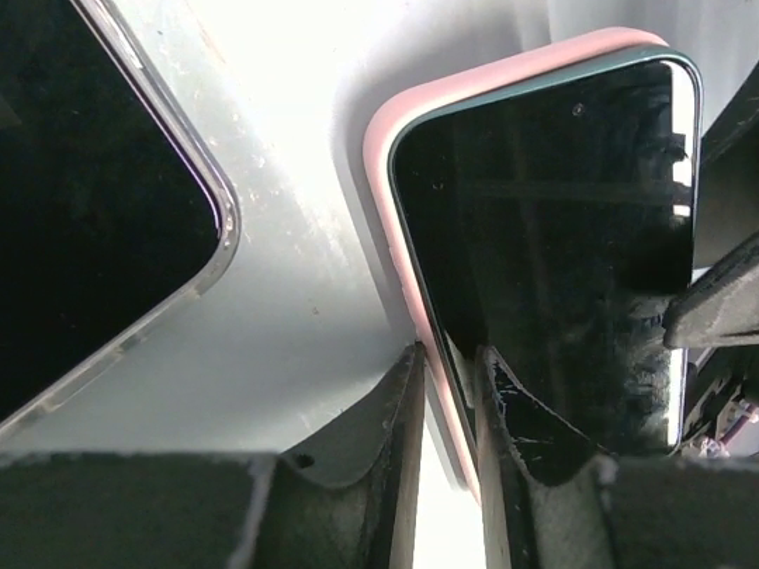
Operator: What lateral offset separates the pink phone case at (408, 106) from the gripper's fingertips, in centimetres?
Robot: Left 0.8 cm.
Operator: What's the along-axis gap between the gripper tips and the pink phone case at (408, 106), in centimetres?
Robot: Around 2.0 cm.
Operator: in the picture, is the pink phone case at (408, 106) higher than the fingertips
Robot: Yes.
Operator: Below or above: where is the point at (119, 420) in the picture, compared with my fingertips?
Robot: Below.
